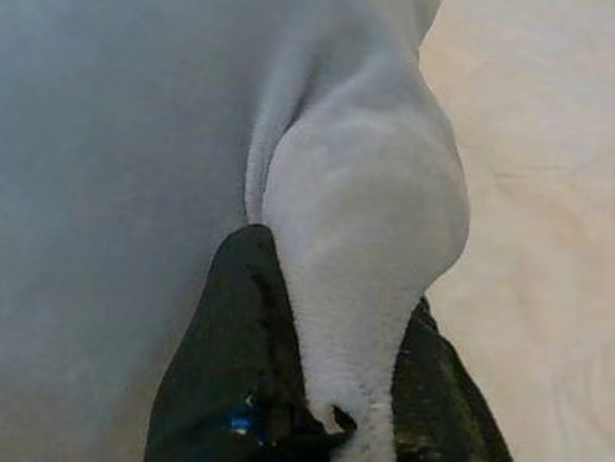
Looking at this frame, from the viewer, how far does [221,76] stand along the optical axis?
11.2 cm

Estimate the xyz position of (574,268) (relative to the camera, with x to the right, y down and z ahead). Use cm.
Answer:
(13.0, 1.8, 30.4)

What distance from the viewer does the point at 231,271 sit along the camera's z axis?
0.236 feet

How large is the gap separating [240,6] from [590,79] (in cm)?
35.8

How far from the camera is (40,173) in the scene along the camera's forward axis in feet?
0.297

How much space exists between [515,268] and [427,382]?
26.2 cm

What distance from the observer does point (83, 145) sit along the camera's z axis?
96 mm

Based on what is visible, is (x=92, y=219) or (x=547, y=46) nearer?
(x=92, y=219)

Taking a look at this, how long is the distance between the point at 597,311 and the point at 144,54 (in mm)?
250

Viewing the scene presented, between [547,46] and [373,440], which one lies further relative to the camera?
[547,46]

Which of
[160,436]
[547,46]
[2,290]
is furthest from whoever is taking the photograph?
[547,46]

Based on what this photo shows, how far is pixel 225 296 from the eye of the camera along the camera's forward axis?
0.069 m

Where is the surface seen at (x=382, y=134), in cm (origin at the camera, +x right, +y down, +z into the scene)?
(1.2, -1.6, 9.9)

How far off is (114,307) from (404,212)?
0.044 metres

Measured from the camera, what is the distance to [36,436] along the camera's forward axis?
0.244 feet

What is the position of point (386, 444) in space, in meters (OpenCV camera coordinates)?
(0.008, 0.021, 0.060)

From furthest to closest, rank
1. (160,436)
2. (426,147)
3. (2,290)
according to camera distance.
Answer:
(426,147) > (2,290) > (160,436)

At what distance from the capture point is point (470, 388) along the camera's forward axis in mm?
67

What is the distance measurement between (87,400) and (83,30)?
6.7 cm

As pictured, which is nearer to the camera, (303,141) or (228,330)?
(228,330)

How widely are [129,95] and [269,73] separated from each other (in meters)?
0.028

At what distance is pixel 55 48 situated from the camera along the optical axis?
10.1 cm

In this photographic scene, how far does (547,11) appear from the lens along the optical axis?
0.484m
